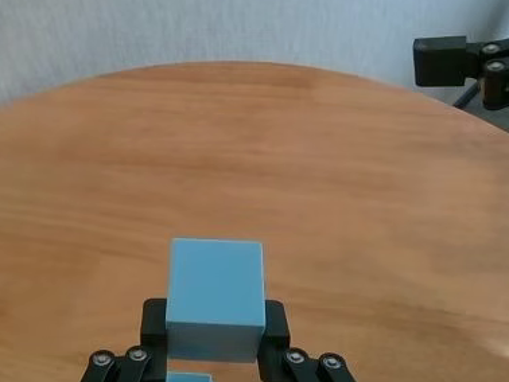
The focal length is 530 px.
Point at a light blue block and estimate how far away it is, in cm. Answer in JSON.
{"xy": [214, 312], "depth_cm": 15.7}
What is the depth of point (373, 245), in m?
0.318
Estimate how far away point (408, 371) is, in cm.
26.0
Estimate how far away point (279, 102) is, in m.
0.430
